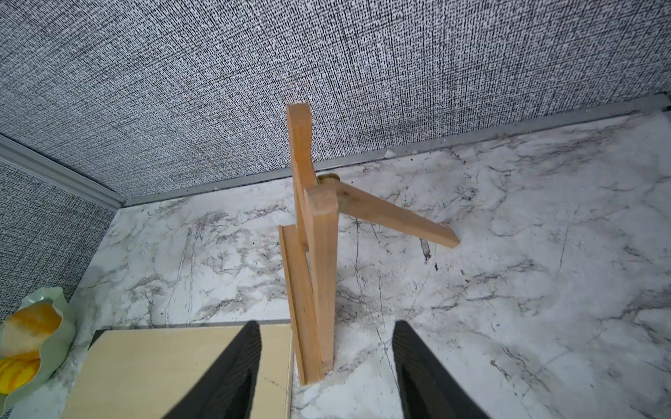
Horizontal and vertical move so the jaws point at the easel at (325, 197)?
Roughly 0.1 in to the left and 1.6 in up.
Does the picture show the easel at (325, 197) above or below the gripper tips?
In the picture, the easel at (325, 197) is above the gripper tips.
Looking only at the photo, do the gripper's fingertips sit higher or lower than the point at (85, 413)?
In the photo, the gripper's fingertips appear higher than the point at (85, 413).
